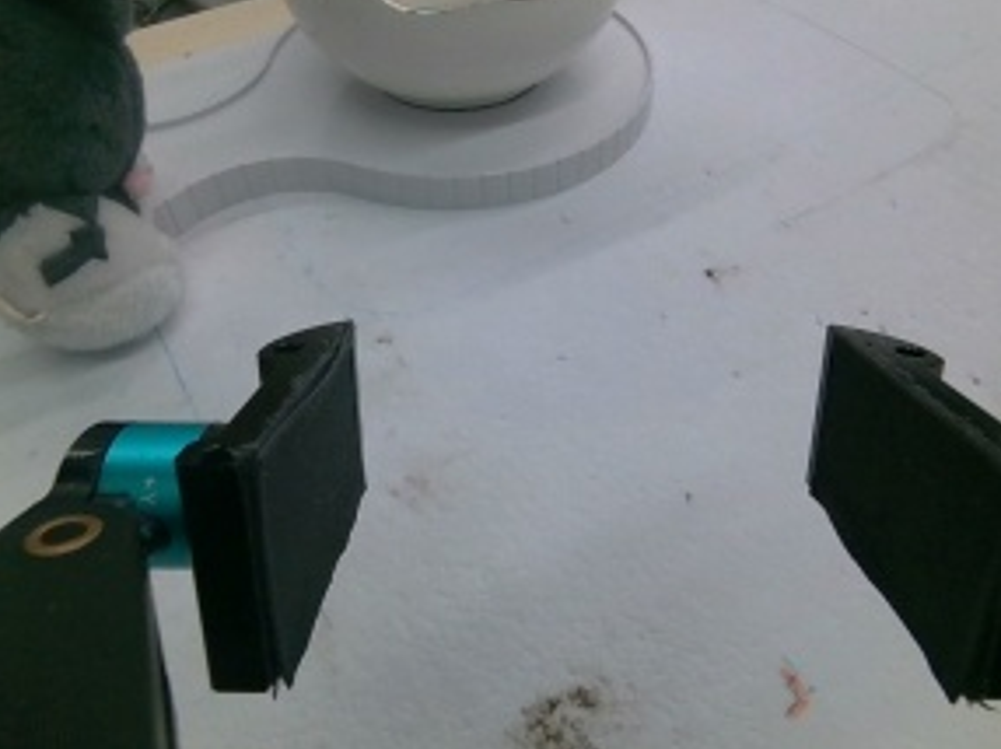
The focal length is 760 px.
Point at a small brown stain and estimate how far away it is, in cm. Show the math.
Location: (561, 719)
Edges: (523, 722), (586, 722)
Size in the image = 586 - 523 = 63 px
Real size ≈ 1.4 cm
Depth = focal length * real size / size in the image = 760 * 1.4 / 63 = 16.9 cm
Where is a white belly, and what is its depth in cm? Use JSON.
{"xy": [106, 299], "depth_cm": 21.6}
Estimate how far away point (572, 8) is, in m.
0.261
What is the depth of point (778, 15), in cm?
38.5
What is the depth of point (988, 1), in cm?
39.8
